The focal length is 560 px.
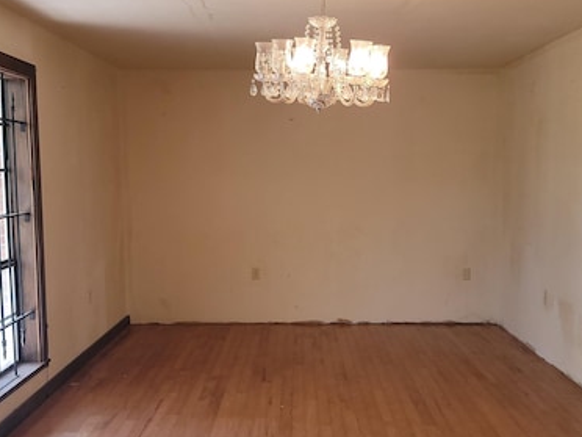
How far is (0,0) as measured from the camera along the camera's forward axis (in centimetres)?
299

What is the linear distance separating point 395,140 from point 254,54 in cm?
159

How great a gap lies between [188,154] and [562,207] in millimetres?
3136

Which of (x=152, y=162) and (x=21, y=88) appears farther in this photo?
(x=152, y=162)

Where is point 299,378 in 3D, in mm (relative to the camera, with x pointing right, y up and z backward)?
(58, -1119, -3923)

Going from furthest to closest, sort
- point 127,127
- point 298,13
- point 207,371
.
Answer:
point 127,127 > point 207,371 > point 298,13

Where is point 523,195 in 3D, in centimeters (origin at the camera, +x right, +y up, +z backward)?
(192, 19, -467)

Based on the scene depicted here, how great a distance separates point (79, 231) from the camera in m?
4.12

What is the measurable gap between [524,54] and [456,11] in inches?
60.8

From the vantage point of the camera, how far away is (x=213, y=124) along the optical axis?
513 centimetres

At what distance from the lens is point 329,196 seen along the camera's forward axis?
205 inches

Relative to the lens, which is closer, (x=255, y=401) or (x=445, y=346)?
(x=255, y=401)

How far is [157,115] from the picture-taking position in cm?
511

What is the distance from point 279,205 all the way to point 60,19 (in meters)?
2.49

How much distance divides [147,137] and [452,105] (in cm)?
282

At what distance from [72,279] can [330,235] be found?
7.61ft

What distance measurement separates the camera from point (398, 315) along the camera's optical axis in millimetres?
5300

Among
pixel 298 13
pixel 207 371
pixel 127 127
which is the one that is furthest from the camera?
pixel 127 127

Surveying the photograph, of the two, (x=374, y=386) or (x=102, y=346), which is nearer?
(x=374, y=386)

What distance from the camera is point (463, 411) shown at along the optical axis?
134 inches

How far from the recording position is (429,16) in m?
3.32

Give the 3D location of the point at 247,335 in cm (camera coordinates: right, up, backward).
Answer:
(-38, -103, -491)

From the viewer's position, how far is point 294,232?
5232 mm
